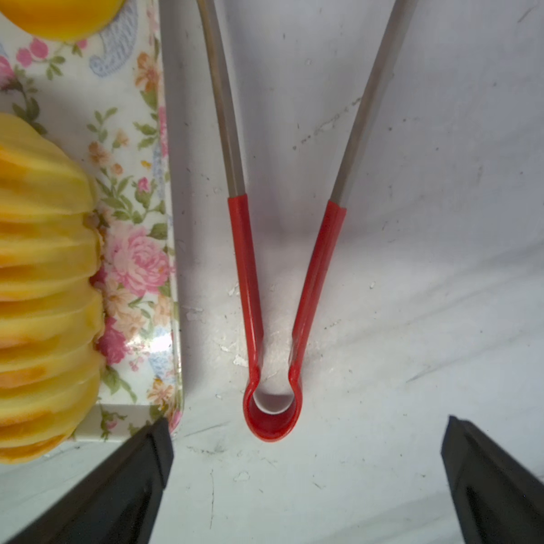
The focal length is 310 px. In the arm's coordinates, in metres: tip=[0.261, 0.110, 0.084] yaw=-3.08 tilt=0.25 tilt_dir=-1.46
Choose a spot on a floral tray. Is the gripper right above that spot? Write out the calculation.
Floral tray: pixel (86, 89)
Going straight down, the gripper lands at: (307, 337)
Gap right in the picture: about -0.100 m
Gap up in the picture: about 0.113 m
Picture right, in the arm's axes = (cos(yaw), sin(yaw)) = (cos(-3.08), sin(-3.08)) = (-0.998, -0.062)
Picture up, in the arm's axes = (-sin(yaw), cos(yaw)) = (0.062, -0.998)
Move = gap right * picture right + gap up * picture up = -0.100 * (-0.998, -0.062) + 0.113 * (0.062, -0.998) = (0.107, -0.107) m
New position = tip + move = (0.261, 0.110) + (0.107, -0.107) = (0.368, 0.003) m
Length of the move = sqrt(0.107^2 + (-0.107)^2) = 0.151 m
Lined up (within 0.02 m)? 0.151 >= 0.02, so no
